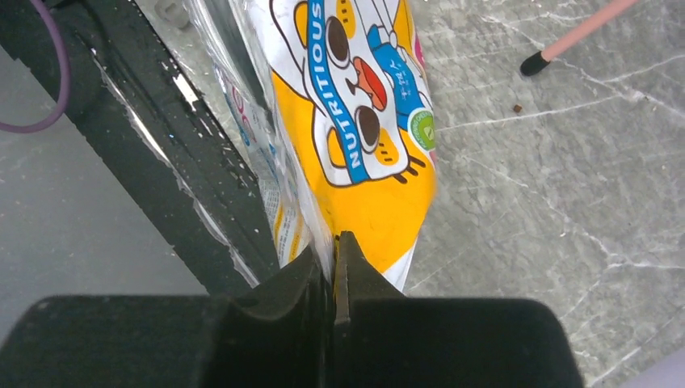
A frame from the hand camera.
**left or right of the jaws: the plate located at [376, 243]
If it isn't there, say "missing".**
missing

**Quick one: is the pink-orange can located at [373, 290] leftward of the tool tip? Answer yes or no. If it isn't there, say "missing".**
missing

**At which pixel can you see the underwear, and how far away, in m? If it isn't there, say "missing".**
missing

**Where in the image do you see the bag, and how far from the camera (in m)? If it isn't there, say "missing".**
[363, 121], 0.165 metres

